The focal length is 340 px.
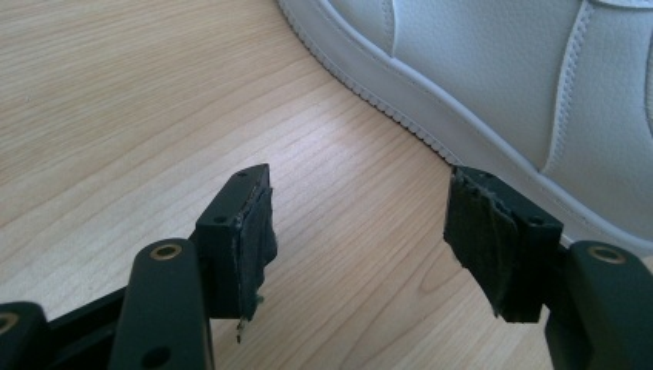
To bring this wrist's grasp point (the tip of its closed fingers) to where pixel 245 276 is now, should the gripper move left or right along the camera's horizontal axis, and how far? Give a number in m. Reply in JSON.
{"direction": "left", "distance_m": 0.028}

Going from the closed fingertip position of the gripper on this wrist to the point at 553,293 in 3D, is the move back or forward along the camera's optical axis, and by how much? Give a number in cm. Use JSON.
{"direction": "back", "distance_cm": 4.3}

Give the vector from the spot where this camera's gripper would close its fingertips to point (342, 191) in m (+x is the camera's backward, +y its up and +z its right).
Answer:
(-0.042, 0.004, -0.002)

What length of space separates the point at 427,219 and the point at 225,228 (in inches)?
4.54

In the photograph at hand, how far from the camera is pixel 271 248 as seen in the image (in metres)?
0.101

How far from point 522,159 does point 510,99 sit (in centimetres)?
2.8

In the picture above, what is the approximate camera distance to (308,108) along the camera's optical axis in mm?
168

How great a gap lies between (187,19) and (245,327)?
151 mm

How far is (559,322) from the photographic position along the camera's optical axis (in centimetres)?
6.9

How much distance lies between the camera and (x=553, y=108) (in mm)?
124

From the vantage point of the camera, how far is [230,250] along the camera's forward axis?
0.235ft

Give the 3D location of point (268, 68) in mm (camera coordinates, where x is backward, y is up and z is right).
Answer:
(-171, 60, -30)

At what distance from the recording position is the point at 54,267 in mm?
117

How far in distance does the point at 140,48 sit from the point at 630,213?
0.220 meters

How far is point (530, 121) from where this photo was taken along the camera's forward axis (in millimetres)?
132

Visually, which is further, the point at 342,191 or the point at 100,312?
the point at 342,191

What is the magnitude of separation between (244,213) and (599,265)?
72 millimetres

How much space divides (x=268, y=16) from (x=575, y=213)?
0.586 ft

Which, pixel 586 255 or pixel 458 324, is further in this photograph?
pixel 458 324

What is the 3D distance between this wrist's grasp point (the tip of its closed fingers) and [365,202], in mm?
44

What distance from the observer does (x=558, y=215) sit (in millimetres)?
147

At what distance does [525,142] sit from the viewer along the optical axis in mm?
138

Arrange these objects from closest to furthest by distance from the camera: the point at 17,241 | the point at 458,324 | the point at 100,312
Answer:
the point at 100,312, the point at 17,241, the point at 458,324

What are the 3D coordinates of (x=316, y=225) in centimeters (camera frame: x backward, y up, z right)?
(-14.7, -1.8, -0.4)

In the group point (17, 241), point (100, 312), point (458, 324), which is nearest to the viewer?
point (100, 312)

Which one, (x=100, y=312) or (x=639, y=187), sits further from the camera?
(x=639, y=187)

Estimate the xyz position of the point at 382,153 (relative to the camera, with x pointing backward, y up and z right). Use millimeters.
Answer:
(-170, 16, 28)
